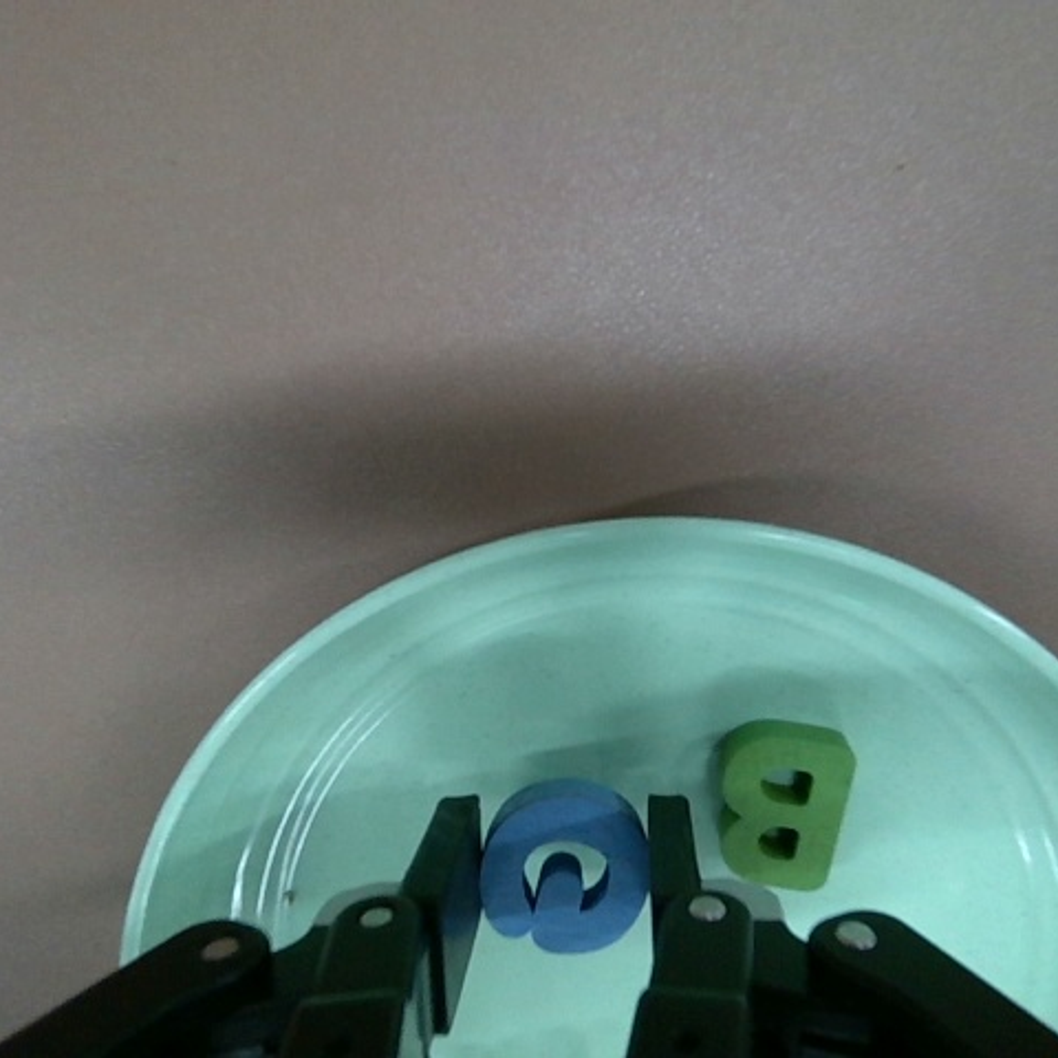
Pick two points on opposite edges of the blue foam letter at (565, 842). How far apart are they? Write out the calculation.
Actual size: about 3.1 cm
Opposite edges: (565, 779), (565, 953)
Apparent size = 953 - 779 = 174 px
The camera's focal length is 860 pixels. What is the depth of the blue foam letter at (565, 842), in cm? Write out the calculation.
Distance from the camera = focal length * actual size / apparent size = 860 * 3.1 / 174 = 15.3 cm
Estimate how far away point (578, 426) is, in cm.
15.9
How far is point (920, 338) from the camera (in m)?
0.15
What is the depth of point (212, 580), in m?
0.17
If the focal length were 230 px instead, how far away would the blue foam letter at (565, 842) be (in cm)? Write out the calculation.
Distance from the camera = focal length * actual size / apparent size = 230 * 3.1 / 174 = 4.1 cm
